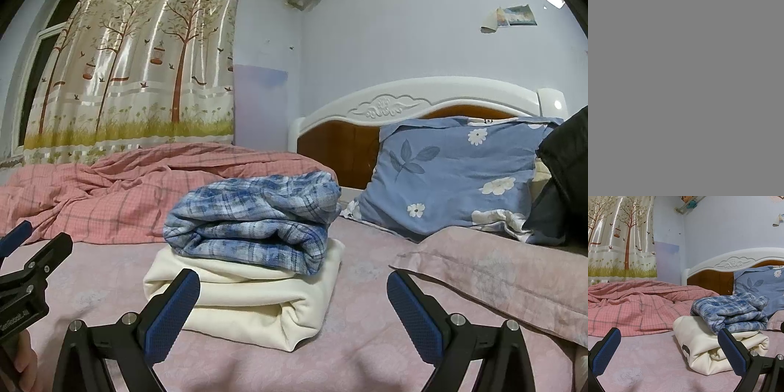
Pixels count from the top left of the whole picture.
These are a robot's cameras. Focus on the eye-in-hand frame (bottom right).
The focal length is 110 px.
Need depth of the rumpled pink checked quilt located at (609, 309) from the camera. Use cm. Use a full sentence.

The camera sees the rumpled pink checked quilt located at (609, 309) at a depth of 42.6 cm.

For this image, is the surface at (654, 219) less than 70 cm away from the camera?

No

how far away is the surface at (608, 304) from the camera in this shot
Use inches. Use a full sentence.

The z-distance from the camera to the surface at (608, 304) is 20.3 in.

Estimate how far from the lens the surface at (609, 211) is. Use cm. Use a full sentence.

Relative to the camera, the surface at (609, 211) sits at a depth of 78.7 cm.

